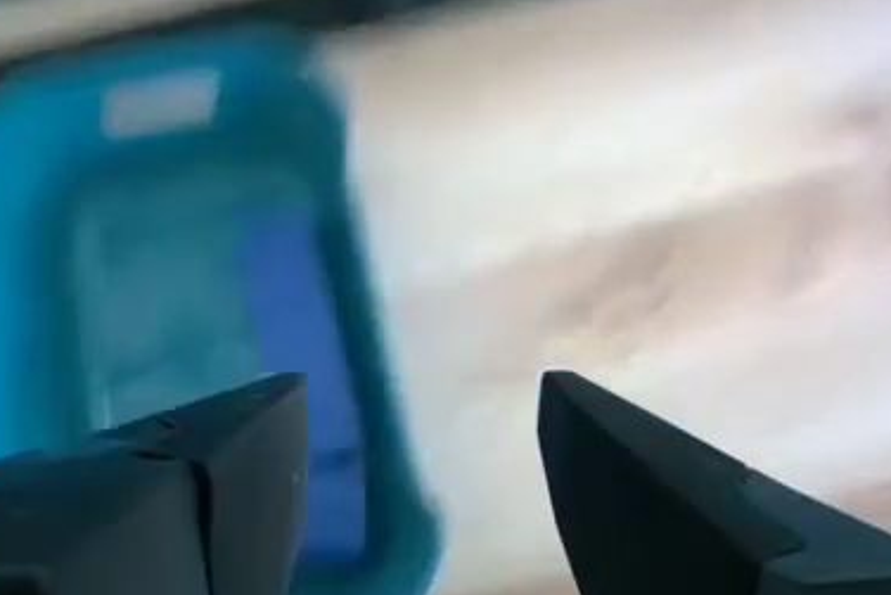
In this image, the depth of the blue tray at pixel (164,259) is roughly 25 cm.
The arm's lateral step to align the jaws with the blue tray at pixel (164,259) is 7 cm left.
